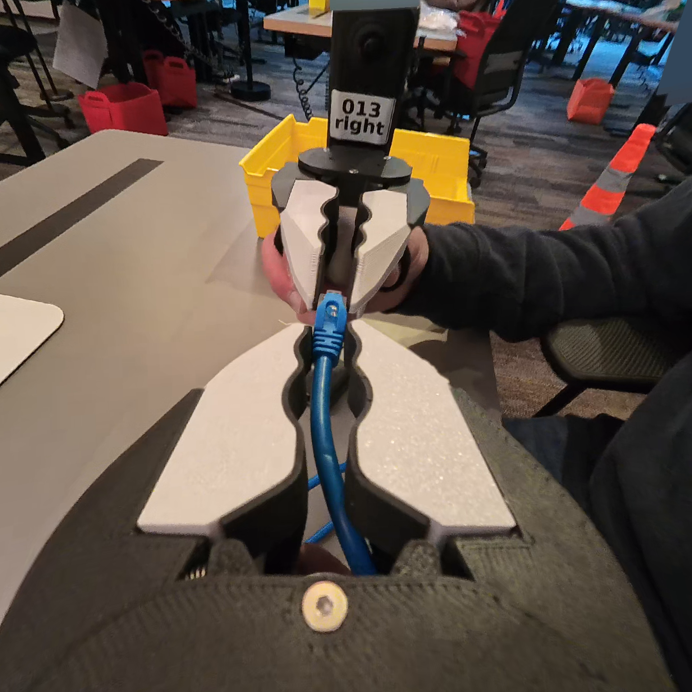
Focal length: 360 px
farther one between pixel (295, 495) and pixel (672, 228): pixel (672, 228)
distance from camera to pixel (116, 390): 318 mm
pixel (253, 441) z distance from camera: 77 mm
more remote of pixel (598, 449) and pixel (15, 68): pixel (15, 68)
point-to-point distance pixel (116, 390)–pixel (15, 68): 5075 mm
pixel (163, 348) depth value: 359 mm
